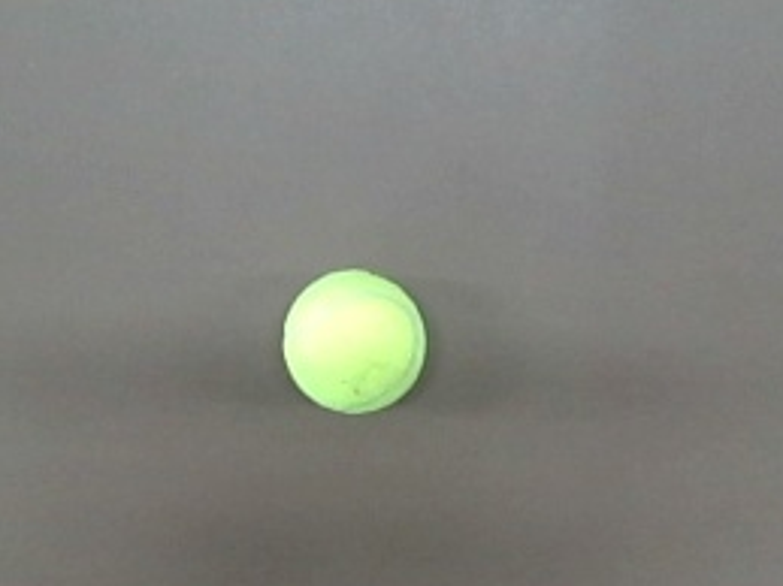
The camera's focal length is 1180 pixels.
Let's figure out how wide the tennis ball at (358, 339) is. Give it in cm.
6.3 cm.
Where along the depth axis is the tennis ball at (358, 339), counting from the camera? Give it in cm.
52.3 cm.
